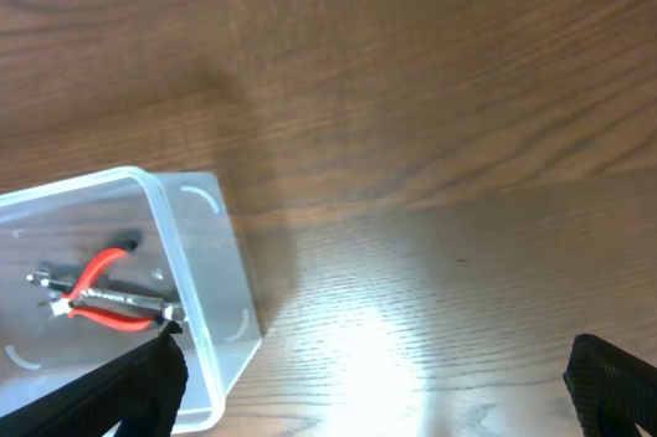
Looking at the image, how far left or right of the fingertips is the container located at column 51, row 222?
left by 11.9in
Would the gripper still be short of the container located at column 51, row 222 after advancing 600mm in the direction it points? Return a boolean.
false
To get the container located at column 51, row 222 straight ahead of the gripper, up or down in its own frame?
down
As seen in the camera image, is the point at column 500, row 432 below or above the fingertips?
below
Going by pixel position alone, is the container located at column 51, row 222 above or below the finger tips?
above
